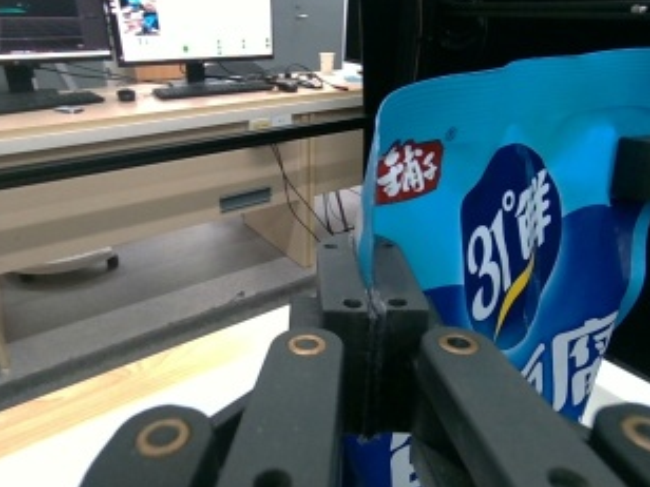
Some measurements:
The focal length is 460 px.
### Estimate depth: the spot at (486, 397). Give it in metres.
0.061 m or so.

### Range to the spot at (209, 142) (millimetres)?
Estimated at 1178 mm.

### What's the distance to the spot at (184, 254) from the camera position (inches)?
81.3 in or so.

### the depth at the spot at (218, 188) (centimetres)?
Its depth is about 161.2 cm.

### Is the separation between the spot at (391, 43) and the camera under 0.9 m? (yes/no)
no

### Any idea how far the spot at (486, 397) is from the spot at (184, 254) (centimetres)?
211.2 cm or so.

